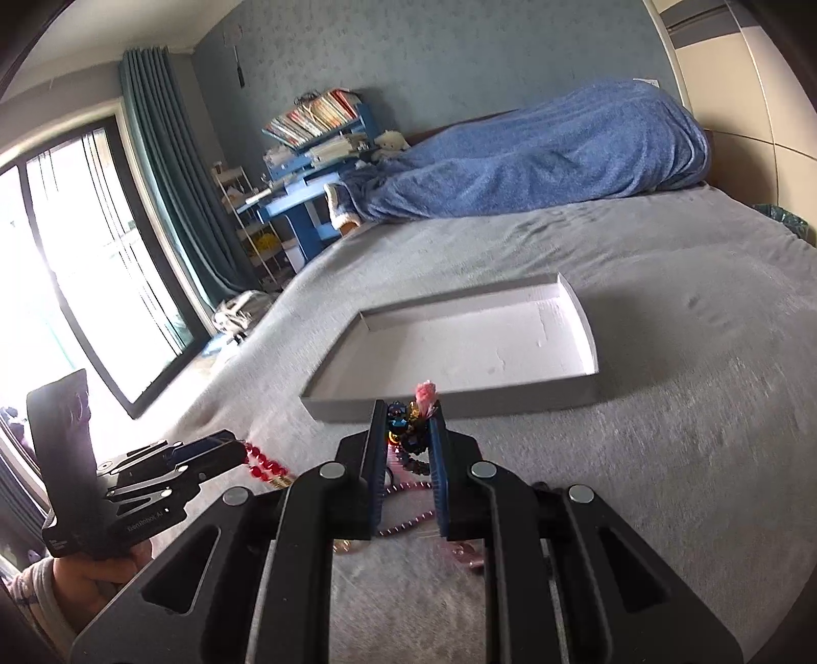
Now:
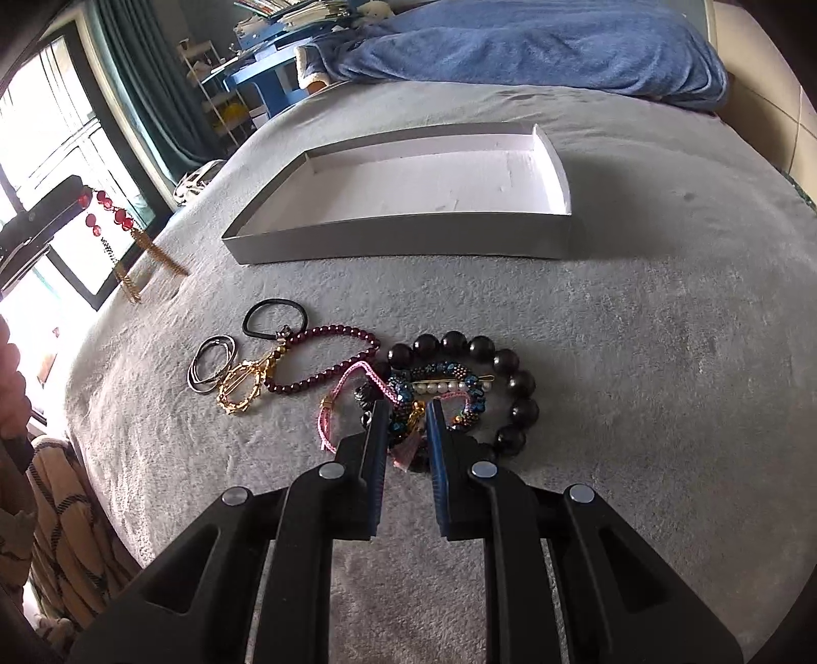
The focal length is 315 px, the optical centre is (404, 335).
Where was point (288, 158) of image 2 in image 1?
[340, 311]
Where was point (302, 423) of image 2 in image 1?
[401, 558]
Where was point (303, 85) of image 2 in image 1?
[335, 224]
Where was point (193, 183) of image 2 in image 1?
[232, 312]
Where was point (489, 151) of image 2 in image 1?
[522, 304]
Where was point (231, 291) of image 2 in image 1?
[310, 445]
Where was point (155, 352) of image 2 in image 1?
hidden
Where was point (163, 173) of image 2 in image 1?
[201, 297]
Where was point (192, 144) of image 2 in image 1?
[229, 272]
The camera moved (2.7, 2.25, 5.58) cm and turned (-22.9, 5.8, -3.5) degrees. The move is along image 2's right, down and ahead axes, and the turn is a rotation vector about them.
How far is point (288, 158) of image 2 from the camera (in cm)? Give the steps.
In image 1: (340, 311)
Lens distortion: too large to triangulate
Depth by eye ≈ 45.9 cm
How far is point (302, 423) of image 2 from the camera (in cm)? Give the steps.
In image 1: (401, 558)
Lens distortion: too large to triangulate
Depth by eye ≈ 16.4 cm
